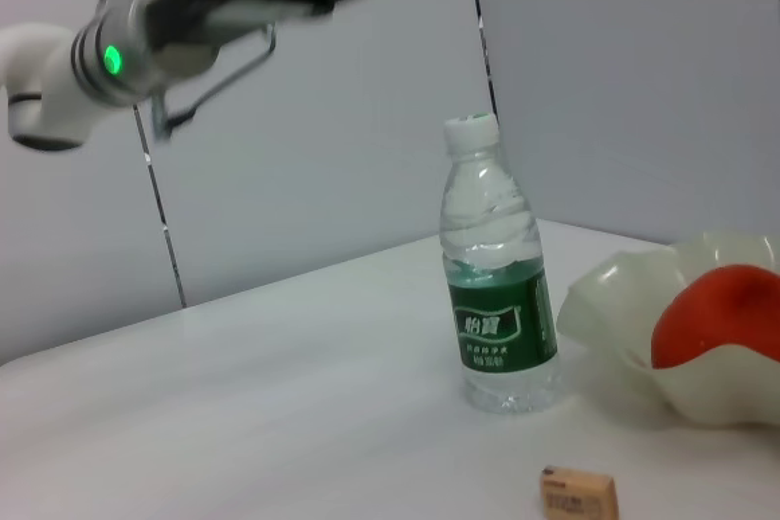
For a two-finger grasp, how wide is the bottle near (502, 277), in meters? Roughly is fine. 0.06
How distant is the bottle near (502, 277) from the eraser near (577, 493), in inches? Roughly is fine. 5
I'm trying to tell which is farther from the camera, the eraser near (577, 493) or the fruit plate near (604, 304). fruit plate
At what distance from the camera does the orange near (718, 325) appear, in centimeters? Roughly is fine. 43
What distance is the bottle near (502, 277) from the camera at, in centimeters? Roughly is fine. 48
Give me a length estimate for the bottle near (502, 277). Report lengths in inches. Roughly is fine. 7
